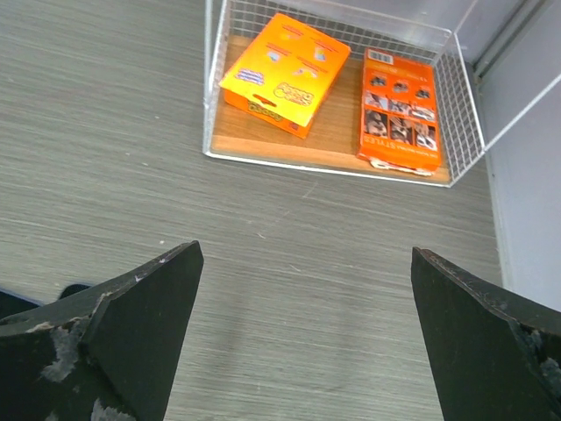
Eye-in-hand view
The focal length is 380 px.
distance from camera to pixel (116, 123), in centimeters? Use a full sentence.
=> From the lens, pixel (116, 123) is about 42.7 cm away.
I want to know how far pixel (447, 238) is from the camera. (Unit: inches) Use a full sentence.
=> Seen from the camera, pixel (447, 238) lies at a depth of 17.0 in.
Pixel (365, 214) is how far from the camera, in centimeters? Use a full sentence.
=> The distance from the camera to pixel (365, 214) is 42.7 cm.
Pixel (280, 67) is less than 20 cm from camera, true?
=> no
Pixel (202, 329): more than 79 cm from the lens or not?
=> no
